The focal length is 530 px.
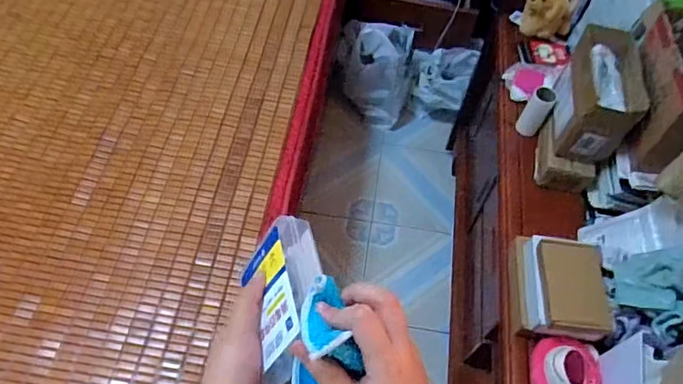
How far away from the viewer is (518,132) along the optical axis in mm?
1085

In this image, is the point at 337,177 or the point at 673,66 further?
the point at 337,177

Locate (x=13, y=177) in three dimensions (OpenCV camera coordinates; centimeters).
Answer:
(-64.1, -2.9, 104.1)

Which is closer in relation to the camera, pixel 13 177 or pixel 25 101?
pixel 13 177

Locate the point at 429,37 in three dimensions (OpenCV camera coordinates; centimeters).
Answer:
(31.6, -55.4, 190.9)

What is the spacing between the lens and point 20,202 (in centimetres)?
101.0

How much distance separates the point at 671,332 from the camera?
76.6 centimetres

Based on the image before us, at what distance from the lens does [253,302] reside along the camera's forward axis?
1.341 ft

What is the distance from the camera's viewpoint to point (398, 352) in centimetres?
35.5

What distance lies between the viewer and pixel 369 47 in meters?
1.665

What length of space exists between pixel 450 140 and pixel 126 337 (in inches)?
47.45

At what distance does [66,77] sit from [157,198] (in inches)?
16.27

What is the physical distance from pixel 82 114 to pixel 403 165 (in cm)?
97.5

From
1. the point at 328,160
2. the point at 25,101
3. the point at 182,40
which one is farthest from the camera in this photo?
the point at 328,160

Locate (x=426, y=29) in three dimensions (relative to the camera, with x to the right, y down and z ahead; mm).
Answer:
(304, -578, 1900)

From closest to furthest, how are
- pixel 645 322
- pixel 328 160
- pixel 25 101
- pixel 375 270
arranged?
pixel 645 322
pixel 25 101
pixel 375 270
pixel 328 160

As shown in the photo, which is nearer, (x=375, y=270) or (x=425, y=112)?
(x=375, y=270)

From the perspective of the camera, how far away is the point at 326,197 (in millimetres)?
1670

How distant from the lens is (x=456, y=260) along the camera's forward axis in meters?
1.423

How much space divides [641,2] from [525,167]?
435 millimetres

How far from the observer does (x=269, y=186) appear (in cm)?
105.1

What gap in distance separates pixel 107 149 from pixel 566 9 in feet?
3.391

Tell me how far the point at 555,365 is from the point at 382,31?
1.197m
